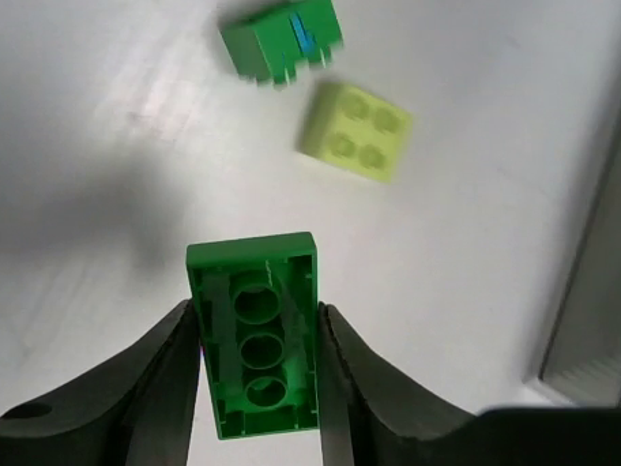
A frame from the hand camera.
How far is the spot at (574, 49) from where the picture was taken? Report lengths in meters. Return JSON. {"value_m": 0.292}
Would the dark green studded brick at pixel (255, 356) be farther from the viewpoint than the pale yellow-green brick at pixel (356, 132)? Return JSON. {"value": false}
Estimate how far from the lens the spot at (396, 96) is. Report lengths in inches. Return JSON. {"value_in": 9.8}
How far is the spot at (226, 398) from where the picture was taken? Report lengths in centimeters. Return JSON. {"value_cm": 15.0}
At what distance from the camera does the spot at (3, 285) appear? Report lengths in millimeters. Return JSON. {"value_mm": 189}
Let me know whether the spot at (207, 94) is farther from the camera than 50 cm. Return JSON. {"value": false}
